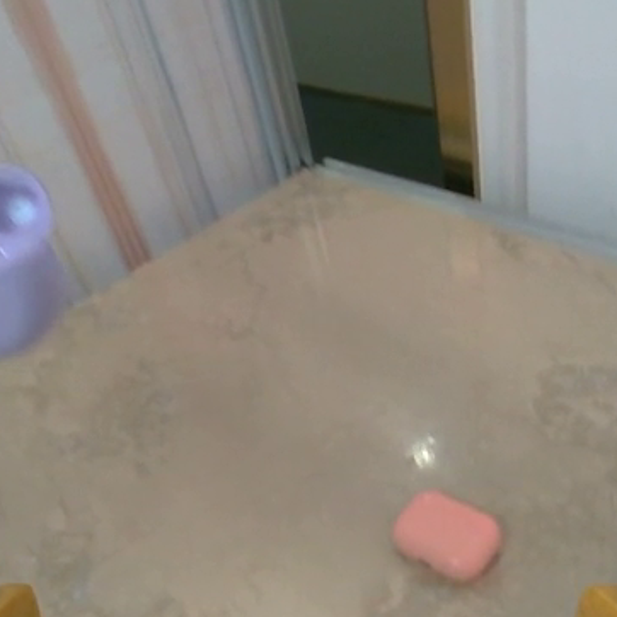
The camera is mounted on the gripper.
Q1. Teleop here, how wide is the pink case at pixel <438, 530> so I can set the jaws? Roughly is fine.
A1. ~6 centimeters

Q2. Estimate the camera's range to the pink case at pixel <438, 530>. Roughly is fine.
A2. ~39 centimeters

